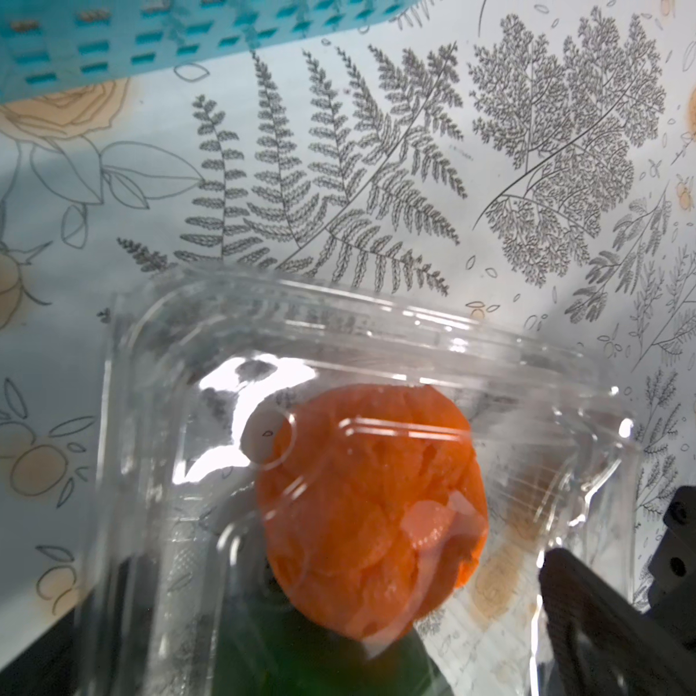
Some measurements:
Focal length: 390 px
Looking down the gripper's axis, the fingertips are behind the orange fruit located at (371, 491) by 0.010 meters.
